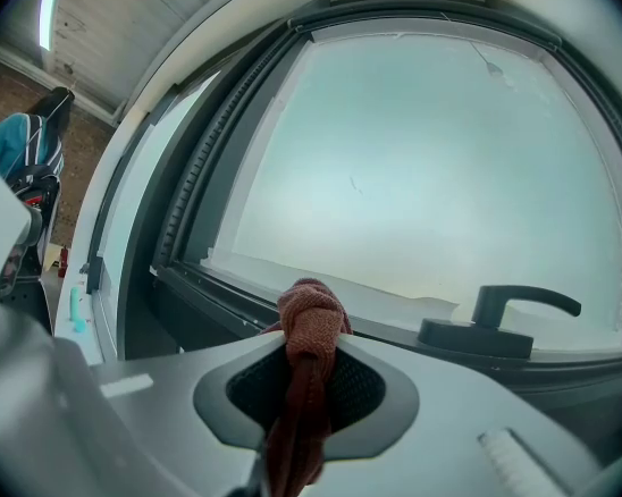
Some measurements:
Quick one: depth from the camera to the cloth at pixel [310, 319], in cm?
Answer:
8.7
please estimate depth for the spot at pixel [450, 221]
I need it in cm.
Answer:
15.7
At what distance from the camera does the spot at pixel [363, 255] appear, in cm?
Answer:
18.6
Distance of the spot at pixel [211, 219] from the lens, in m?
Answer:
0.271
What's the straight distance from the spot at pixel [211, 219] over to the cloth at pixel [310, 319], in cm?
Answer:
26.6
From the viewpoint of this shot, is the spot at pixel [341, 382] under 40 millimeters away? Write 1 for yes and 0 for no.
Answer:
0
